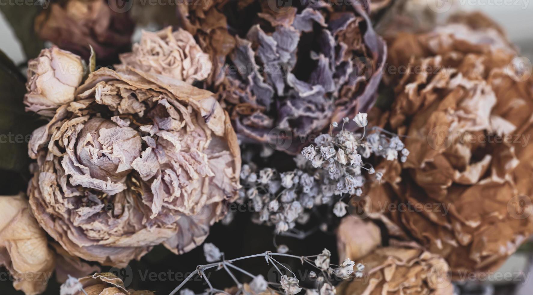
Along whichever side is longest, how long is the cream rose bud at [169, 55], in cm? 3.7cm
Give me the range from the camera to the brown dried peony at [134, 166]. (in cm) 19.3cm
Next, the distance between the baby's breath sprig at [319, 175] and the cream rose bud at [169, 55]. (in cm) 7.9cm
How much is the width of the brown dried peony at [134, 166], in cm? 8.2cm
